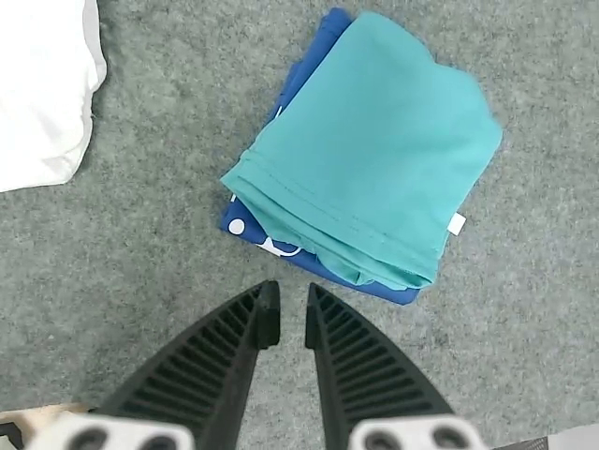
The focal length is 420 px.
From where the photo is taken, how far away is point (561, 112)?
37.1 cm

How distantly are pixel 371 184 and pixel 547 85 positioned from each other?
0.697 feet

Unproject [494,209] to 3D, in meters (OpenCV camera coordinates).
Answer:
(0.165, -0.010, 0.355)

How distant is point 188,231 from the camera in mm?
279

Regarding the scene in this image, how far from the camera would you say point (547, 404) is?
0.37 metres

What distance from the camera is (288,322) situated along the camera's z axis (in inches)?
11.87

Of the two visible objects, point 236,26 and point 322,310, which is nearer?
point 322,310

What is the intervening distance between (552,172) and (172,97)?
1.048ft

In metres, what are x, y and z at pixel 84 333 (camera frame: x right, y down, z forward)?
(-0.130, 0.068, 0.262)

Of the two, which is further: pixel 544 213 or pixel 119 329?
pixel 544 213

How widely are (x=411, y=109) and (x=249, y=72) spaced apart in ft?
0.37

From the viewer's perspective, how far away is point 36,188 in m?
0.25

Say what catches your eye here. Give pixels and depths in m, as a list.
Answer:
- teal shirt (374, 142): 0.278 m
- blue shirt (254, 220): 0.274 m

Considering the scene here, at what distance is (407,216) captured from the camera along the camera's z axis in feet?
0.91

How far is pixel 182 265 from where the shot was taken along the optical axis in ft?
0.91

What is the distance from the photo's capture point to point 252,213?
0.26m

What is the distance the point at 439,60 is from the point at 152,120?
222 mm

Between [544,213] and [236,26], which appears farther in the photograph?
[544,213]
